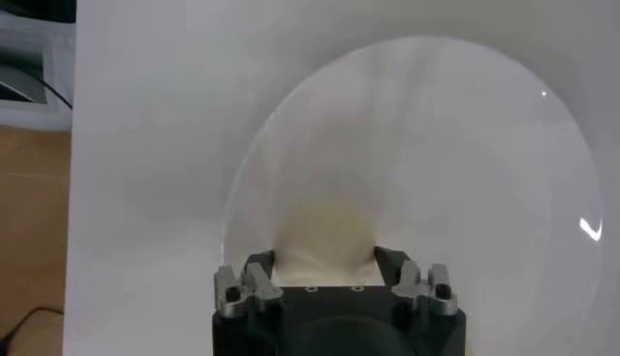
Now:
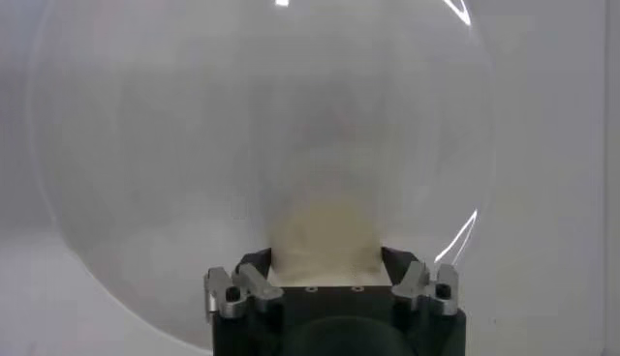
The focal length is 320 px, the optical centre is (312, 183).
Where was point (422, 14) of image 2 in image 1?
[545, 156]
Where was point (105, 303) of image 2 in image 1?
out of view
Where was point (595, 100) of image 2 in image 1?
out of view
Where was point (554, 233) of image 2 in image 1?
out of view
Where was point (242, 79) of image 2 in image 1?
[379, 199]
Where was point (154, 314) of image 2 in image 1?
out of view
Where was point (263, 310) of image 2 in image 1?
on the gripper
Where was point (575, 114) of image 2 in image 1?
out of view
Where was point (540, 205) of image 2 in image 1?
out of view
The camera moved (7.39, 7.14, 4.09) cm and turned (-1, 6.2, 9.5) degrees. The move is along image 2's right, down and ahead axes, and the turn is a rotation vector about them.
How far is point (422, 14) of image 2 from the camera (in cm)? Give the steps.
Match in image 1: (545, 156)
Lens distortion: small
Corrected for the turn = (545, 156) rotated by (1, -6.2, -9.5) degrees = (489, 119)
Shift in y = 119 - 14 = 105 px
Pixels from centre = 119 - 183 = -64 px
Depth = (focal length * move down - pixels from centre * move ahead) / shift = (320 * 7.14 - (-64) * 4.09) / 105 = (2284.8 - (-261.76)) / 105 = 2546.56 / 105 = 24.3 cm
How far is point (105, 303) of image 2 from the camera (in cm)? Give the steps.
Match in image 1: out of view, so can't triangulate
Estimated depth: about 20.4 cm
